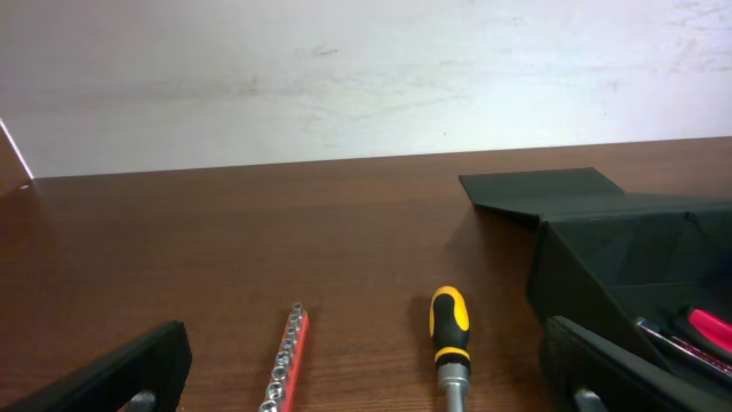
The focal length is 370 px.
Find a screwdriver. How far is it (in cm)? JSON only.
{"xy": [448, 310], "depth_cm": 28.9}
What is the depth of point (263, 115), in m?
0.576
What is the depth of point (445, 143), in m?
0.620
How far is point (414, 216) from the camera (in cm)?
46.1
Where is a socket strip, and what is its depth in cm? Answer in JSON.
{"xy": [288, 359], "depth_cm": 26.6}
